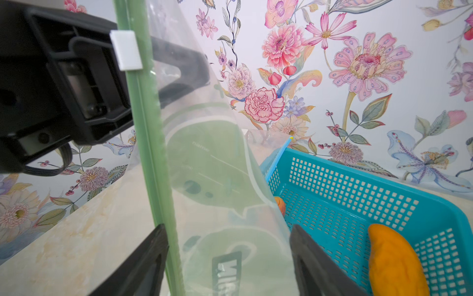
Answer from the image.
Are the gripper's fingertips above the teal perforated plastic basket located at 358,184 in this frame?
no
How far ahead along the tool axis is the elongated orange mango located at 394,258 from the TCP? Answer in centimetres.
10.9 cm
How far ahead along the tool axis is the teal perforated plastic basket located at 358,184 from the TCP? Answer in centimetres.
24.3 cm
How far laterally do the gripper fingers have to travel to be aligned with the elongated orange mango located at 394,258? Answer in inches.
10.9 in right
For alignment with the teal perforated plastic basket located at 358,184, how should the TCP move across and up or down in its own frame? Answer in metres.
0.295 m right and 0.167 m down
